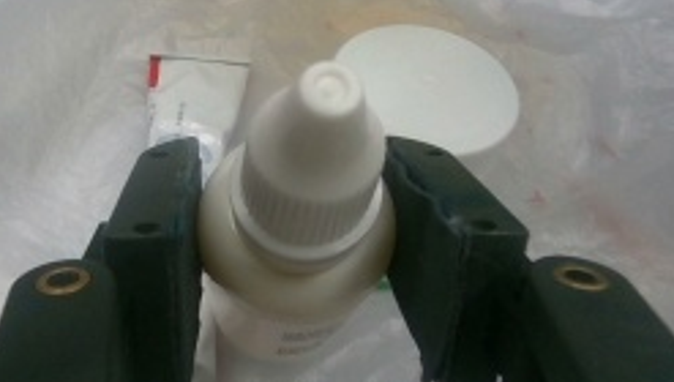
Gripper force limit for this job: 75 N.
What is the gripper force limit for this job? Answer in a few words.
75 N
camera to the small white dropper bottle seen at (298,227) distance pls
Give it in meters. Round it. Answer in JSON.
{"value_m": 0.09}
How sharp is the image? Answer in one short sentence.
The image is rather soft and blurry, with little fine detail.
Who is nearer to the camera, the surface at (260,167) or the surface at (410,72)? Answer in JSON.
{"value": "surface at (260,167)"}
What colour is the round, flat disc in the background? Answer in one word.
White
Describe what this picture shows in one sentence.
Two dark gripper jaws hold a small white bottle with a ridged, pointed cap, with a tube and a round flat disc lying behind it on a crinkled, plastic-like surface.
